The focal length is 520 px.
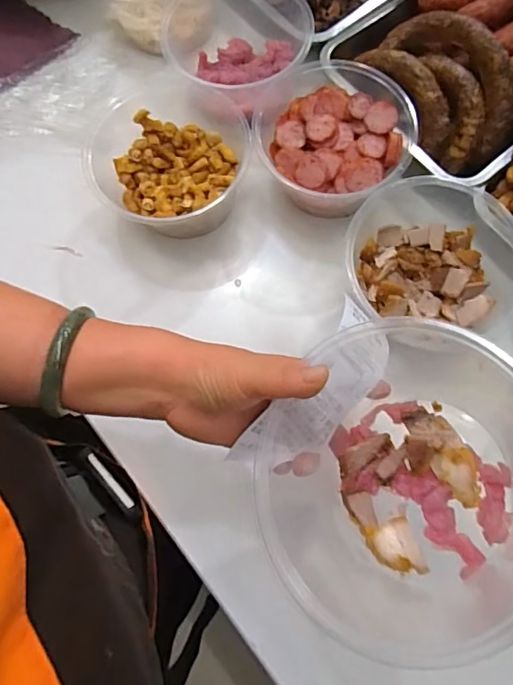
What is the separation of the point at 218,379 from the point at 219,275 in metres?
0.27

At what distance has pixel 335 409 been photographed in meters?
0.37

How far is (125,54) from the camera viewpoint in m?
0.65

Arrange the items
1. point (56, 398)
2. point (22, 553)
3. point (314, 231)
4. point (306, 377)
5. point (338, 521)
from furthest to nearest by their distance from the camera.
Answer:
point (314, 231)
point (338, 521)
point (56, 398)
point (306, 377)
point (22, 553)

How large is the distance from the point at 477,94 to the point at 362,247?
22.2cm

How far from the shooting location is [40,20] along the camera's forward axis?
66.3 centimetres

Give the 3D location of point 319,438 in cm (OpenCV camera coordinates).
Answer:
(4.6, 6.3, 37.6)

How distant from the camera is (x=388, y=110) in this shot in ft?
1.66

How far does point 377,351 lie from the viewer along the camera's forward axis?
0.38 metres

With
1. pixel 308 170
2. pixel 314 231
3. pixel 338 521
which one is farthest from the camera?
pixel 314 231

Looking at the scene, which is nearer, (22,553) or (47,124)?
(22,553)

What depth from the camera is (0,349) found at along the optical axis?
331 mm

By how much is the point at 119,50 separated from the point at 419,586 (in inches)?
26.87

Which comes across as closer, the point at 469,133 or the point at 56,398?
the point at 56,398

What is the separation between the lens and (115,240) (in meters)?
0.59

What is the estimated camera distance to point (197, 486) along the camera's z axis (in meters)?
0.53

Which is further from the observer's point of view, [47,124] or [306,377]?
[47,124]

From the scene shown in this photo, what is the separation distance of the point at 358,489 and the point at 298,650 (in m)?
0.21

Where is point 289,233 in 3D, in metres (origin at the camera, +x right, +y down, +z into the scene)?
(0.039, -0.129, 0.574)

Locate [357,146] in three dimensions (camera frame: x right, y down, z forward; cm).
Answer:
(10.8, -21.1, 51.5)

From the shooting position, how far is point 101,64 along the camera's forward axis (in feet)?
2.13

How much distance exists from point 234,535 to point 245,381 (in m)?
0.25

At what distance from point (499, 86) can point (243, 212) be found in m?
0.32
